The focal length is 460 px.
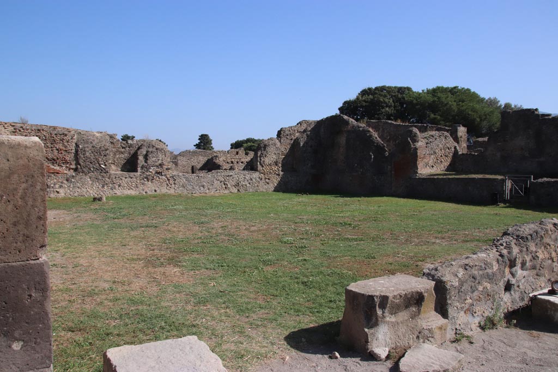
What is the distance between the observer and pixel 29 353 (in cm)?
264

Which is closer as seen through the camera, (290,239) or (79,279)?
(79,279)

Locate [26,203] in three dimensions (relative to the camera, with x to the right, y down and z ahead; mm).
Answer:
(-1433, 102, 2600)

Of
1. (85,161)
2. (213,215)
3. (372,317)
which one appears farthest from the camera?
(85,161)

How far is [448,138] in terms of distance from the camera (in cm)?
2033

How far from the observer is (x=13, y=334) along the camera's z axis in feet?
8.53

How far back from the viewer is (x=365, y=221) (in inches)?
412

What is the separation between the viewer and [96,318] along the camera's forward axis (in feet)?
14.0

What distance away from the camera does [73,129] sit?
21531mm

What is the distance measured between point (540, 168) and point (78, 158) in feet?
66.2

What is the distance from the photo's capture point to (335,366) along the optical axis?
3.41 metres

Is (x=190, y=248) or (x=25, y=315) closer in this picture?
(x=25, y=315)

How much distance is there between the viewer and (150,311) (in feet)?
14.6

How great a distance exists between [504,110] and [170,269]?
20.4 meters

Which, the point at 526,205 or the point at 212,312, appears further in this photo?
the point at 526,205

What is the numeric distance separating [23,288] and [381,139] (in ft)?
73.9

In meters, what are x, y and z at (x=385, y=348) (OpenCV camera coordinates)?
(0.83, 1.27, 3.58)

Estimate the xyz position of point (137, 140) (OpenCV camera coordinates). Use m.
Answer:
(-7.79, -2.48, 25.16)

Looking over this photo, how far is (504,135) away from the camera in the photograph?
21.4 metres

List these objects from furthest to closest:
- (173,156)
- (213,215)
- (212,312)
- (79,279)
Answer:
(173,156) > (213,215) > (79,279) > (212,312)

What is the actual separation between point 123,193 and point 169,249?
1090 cm

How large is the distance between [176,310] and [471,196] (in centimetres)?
1281

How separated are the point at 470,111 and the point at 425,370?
42.1m
